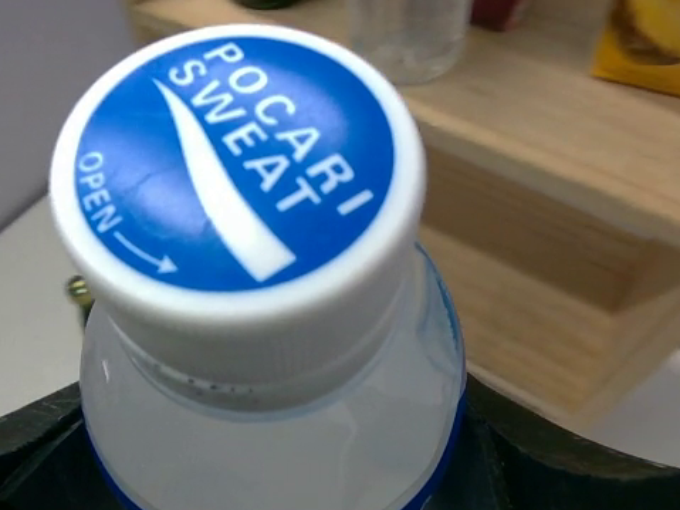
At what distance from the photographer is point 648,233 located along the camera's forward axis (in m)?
0.277

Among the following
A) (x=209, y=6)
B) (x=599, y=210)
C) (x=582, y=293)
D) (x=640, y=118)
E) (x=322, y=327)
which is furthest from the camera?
(x=582, y=293)

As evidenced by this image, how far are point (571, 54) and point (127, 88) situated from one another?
1.070ft

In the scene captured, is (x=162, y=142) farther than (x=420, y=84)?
No

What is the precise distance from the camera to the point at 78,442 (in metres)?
0.086

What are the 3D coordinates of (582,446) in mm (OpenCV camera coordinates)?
(34, 27, 79)

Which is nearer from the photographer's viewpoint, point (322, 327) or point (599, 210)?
point (322, 327)

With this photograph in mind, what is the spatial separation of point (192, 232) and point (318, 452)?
1.59 inches

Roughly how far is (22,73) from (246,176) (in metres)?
0.829

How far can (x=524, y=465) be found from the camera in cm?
6.9

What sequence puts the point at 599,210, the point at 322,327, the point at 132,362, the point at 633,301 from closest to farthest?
the point at 322,327, the point at 132,362, the point at 599,210, the point at 633,301

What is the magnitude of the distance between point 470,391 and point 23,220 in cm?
87.0

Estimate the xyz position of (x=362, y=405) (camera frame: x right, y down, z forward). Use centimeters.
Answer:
(0.3, 2.2, 8.1)

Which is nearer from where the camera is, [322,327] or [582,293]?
[322,327]

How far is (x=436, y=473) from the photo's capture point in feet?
0.298

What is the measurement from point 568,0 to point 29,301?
709 millimetres

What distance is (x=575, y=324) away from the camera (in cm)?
47.3

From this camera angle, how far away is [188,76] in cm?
6.7

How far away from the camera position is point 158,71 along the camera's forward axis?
6.8cm

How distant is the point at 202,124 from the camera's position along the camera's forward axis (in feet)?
0.208

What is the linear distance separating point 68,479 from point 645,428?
0.696 metres

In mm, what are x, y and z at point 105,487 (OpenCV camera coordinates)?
(-43, 42, 97)

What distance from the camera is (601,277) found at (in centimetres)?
49.9
